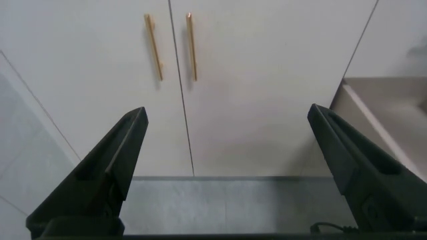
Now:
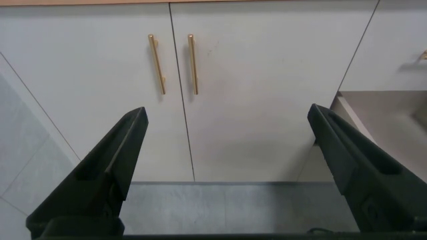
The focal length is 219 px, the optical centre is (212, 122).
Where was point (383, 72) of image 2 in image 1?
[390, 57]
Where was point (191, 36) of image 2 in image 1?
[189, 16]
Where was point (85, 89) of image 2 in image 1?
[79, 76]
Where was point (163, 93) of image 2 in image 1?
[161, 79]
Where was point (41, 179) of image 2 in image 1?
[34, 171]
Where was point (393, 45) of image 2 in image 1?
[402, 27]
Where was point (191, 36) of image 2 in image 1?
[190, 16]
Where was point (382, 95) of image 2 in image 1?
[388, 83]
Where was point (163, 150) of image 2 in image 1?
[161, 142]
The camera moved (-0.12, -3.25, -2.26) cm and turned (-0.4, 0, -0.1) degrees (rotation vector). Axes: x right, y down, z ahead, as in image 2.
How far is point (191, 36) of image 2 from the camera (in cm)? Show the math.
Same point in image 1: (189, 16)
Lens distortion: small
With the camera's turn undone = (189, 16) rotated by (0.4, 0, 0.1) degrees = (189, 14)
Disparity in y = 14 - 36 = -22 px
Pixels from centre = 14 - 122 = -108 px
Depth = (focal length · move down - pixels from centre · move ahead) / disparity = (219 · (-3.25) - (-108) · (-2.26)) / (-22) = (-711.75 - 244.08) / (-22) = -955.83 / (-22) = 43.4 cm
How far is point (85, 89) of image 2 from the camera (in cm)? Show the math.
Same point in image 1: (79, 76)
Lens distortion: small
With the camera's turn undone = (79, 76) rotated by (0.4, 0, 0.1) degrees = (79, 74)
Disparity in y = 74 - 89 = -15 px
Pixels from centre = 74 - 122 = -48 px
Depth = (focal length · move down - pixels from centre · move ahead) / disparity = (219 · (-3.25) - (-48) · (-2.26)) / (-15) = (-711.75 - 108.48) / (-15) = -820.23 / (-15) = 54.7 cm
